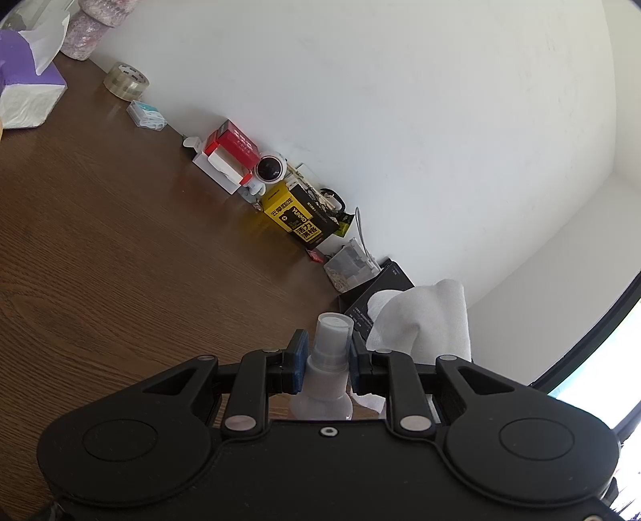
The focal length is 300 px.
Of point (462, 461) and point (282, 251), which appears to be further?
point (282, 251)

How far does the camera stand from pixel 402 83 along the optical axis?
25.44 inches

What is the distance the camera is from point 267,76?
0.56 meters

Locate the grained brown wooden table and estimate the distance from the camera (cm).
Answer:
(120, 261), 24.1 cm

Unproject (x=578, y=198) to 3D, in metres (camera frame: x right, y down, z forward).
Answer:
(1.389, -0.360, 1.196)

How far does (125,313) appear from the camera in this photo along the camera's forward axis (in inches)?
8.39

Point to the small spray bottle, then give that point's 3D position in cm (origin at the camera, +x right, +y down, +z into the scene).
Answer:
[329,373], at (0.0, 4.5, 11.8)

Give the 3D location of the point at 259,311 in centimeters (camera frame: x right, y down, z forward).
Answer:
(-9.7, 6.7, 41.2)

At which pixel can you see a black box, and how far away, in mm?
[385, 281], 719 mm

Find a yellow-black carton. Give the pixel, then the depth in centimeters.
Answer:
[297,217], 74.7 centimeters

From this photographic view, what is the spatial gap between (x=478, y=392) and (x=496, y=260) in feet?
4.69

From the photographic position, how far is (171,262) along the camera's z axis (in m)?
0.31

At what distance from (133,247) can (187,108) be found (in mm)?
438

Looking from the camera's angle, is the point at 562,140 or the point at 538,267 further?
the point at 538,267

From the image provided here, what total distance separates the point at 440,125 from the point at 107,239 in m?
0.84

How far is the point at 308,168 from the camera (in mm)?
747

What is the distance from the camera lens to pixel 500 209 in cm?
105.2

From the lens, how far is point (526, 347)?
4.019ft

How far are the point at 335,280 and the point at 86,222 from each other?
659 mm

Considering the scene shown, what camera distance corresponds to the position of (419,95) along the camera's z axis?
0.68 meters
